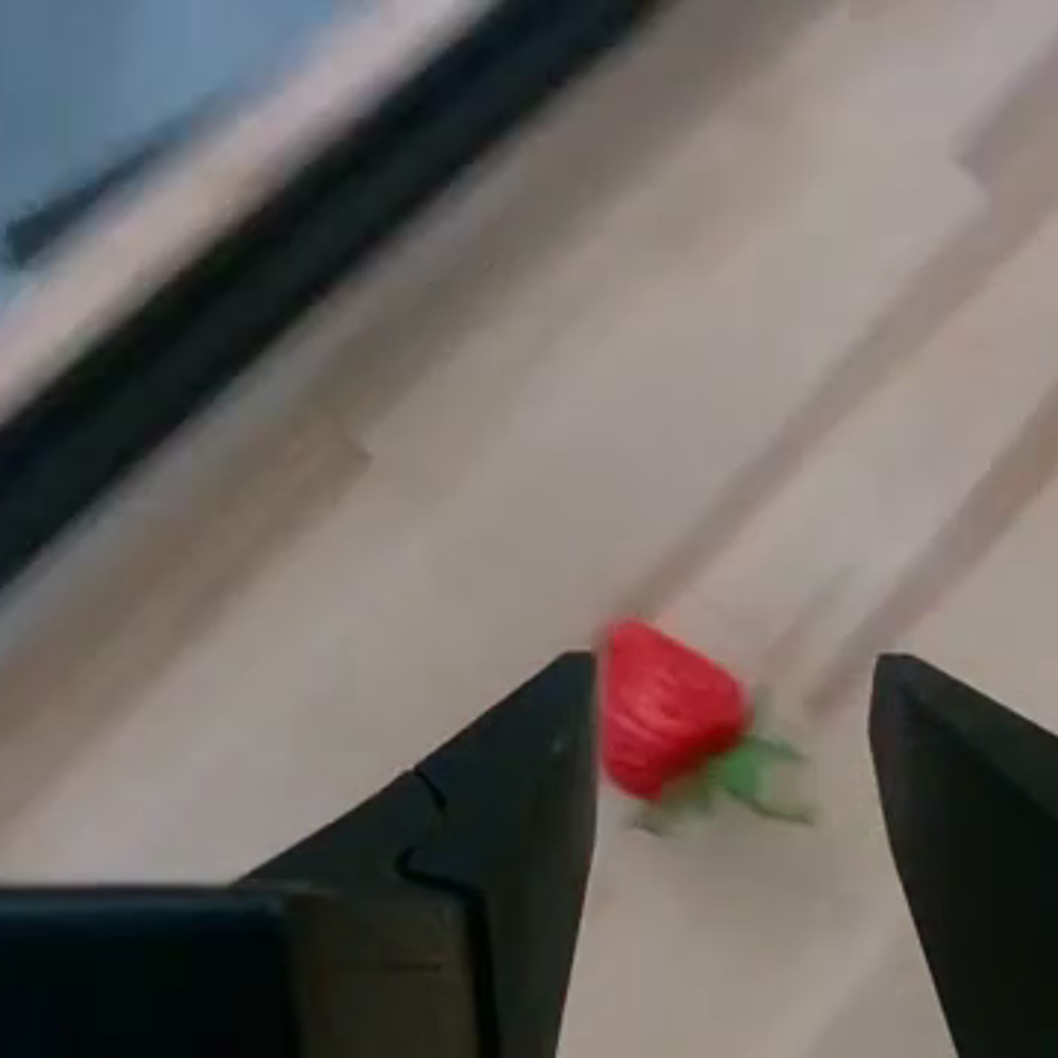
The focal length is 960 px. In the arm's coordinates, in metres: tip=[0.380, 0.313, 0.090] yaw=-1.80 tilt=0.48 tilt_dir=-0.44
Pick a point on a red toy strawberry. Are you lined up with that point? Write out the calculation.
Red toy strawberry: at (683, 747)
Where the gripper would land: (673, 682)
Error right in the image ≈ 0.002 m
Error up in the image ≈ -0.014 m
Image right, in the arm's axes = (cos(yaw), sin(yaw)) = (cos(-1.80), sin(-1.80)) = (-0.227, -0.974)
Image up, in the arm's axes = (-sin(yaw), cos(yaw)) = (0.974, -0.227)
Move = error right × image right + error up × image up = 0.002 × (-0.227, -0.974) + (-0.014) × (0.974, -0.227) = (-0.014, 0.001) m
Target = tip + move = (0.380, 0.313) + (-0.014, 0.001) = (0.366, 0.314) m
Distance to move = √((-0.014)² + 0.001²) = 0.014 m
Lined up (within 0.02 m)? 0.014 < 0.02, so yes
